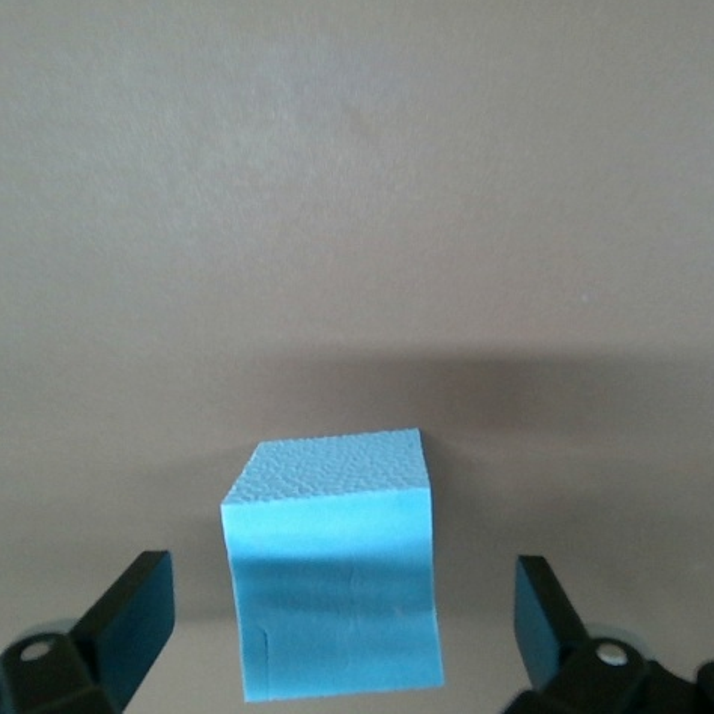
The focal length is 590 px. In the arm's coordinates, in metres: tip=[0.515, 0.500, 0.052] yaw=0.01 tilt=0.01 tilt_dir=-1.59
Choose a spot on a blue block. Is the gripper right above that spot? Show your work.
Blue block: pixel (335, 586)
Spot straight below the gripper: (349, 567)
Error right in the picture ≈ -0.004 m
Error up in the picture ≈ -0.002 m
Picture right, in the arm's axes = (cos(yaw), sin(yaw)) = (cos(0.01), sin(0.01)) = (1.000, 0.010)
Picture up, in the arm's axes = (-sin(yaw), cos(yaw)) = (-0.010, 1.000)
Move = error right · picture right + error up · picture up = -0.004 · (1.000, 0.010) + (-0.002) · (-0.010, 1.000) = (-0.004, -0.002) m
Goal = tip + move = (0.515, 0.500) + (-0.004, -0.002) = (0.511, 0.498) m
Distance to move = √((-0.004)² + (-0.002)²) = 0.004 m
Lined up (within 0.02 m)? 0.004 < 0.02, so yes
